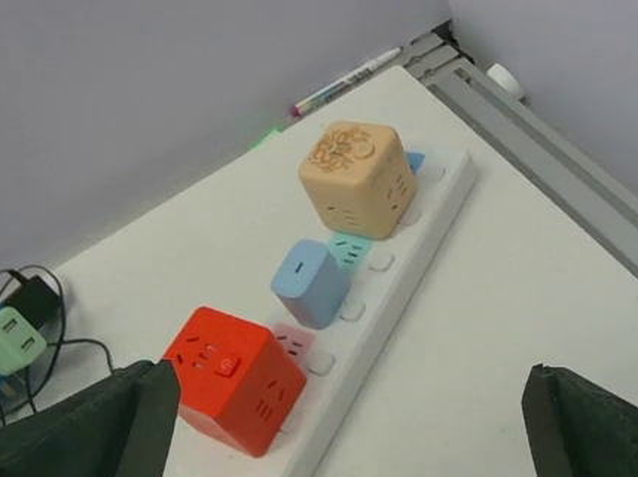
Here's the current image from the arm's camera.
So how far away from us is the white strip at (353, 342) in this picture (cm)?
about 41.7 centimeters
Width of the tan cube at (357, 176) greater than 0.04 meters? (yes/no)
yes
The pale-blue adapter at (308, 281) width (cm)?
about 4.9 centimeters
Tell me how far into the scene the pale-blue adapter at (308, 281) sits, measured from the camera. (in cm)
about 40.3 centimeters
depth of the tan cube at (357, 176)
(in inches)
about 16.4 inches
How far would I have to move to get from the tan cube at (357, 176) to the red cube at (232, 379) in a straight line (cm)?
about 15.3 centimeters
